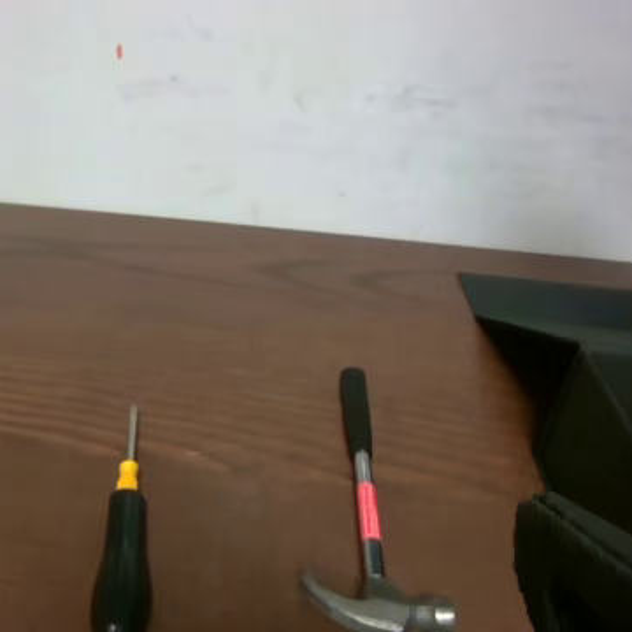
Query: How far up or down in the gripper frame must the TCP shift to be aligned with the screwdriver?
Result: down: 13.8 cm
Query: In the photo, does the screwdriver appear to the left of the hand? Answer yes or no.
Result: yes
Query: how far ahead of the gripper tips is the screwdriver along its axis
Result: 9.5 cm
